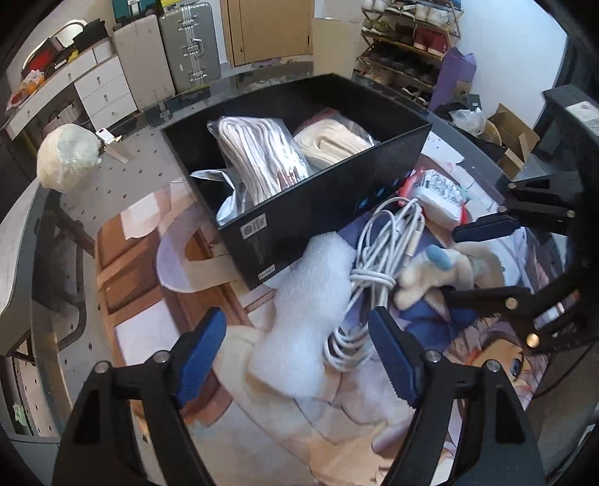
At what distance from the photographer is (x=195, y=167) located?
6.60 inches

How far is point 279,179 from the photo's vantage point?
0.142m

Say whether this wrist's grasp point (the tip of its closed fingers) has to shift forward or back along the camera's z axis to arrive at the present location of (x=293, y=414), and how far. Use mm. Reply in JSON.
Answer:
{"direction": "back", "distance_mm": 19}

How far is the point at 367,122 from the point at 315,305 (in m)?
0.172

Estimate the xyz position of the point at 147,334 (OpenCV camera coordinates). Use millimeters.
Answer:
(-107, 61, 131)

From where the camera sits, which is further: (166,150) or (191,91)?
(191,91)

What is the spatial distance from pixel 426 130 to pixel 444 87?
129.8 centimetres

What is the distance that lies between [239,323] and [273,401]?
0.179 feet

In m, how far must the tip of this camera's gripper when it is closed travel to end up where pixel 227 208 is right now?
0.076

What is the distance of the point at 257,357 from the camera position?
0.384 feet

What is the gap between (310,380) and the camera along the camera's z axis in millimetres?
108

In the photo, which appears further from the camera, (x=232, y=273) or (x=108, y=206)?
(x=108, y=206)

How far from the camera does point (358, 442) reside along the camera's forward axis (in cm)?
10.0

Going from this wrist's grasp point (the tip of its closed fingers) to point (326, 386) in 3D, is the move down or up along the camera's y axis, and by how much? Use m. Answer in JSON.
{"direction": "down", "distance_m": 0.048}

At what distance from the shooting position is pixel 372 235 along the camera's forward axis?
16.7 cm

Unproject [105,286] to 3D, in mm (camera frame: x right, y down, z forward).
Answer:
(-168, 33, 146)

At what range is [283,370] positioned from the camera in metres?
0.107

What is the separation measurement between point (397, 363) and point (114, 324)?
0.191 meters

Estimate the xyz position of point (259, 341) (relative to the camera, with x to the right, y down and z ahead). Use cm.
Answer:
(-2.4, 5.8, 13.3)

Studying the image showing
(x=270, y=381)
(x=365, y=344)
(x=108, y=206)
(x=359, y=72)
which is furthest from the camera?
(x=359, y=72)

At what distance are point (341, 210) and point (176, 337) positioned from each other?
0.140m

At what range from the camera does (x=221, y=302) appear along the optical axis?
0.145 m

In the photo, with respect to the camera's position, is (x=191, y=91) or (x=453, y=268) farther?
(x=191, y=91)

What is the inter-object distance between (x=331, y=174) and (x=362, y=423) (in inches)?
5.74

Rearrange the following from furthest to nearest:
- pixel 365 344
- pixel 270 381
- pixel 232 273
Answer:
pixel 232 273, pixel 365 344, pixel 270 381

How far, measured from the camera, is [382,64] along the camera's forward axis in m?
1.125

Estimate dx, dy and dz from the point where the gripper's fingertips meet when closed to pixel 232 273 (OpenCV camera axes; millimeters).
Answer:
(-45, -17, 25)
